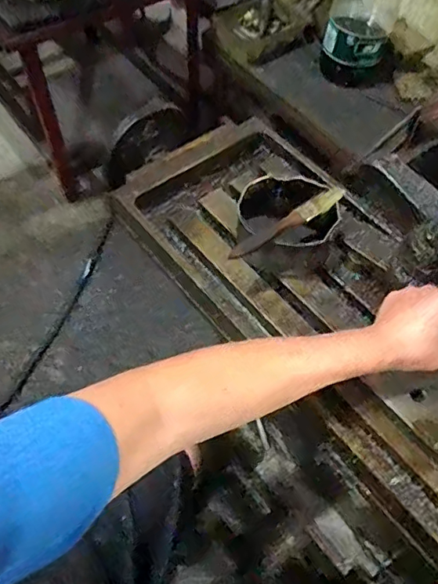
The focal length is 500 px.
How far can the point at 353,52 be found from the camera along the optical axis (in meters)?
1.350

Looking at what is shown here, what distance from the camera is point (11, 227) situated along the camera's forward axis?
5.320 ft

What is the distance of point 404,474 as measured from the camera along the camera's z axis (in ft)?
1.498

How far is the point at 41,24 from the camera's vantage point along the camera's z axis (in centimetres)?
124.2

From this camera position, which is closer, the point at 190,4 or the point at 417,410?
the point at 417,410

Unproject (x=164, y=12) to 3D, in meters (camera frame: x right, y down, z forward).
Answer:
(-0.240, -1.235, 2.181)

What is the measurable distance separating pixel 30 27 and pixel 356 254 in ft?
3.713

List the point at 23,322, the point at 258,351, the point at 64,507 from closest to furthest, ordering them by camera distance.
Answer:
1. the point at 64,507
2. the point at 258,351
3. the point at 23,322

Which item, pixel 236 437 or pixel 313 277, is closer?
pixel 313 277

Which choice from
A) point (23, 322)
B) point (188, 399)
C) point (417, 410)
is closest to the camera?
point (188, 399)

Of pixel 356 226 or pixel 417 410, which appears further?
pixel 356 226

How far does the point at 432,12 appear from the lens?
5.112 ft

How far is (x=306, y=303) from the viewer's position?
1.771 feet

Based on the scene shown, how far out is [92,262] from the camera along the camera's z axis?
158.1 cm

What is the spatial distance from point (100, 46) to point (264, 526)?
2.085 m

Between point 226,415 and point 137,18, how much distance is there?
7.034ft

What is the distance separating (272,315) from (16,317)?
121.2 centimetres

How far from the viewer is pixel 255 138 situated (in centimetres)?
68.5

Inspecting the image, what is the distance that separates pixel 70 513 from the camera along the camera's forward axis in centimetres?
27.0

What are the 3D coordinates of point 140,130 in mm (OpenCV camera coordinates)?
(-109, -225, 693)

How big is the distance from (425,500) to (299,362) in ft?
0.612

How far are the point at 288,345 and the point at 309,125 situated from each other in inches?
48.35

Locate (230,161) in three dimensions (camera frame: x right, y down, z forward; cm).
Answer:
(1.7, -17.6, 67.2)
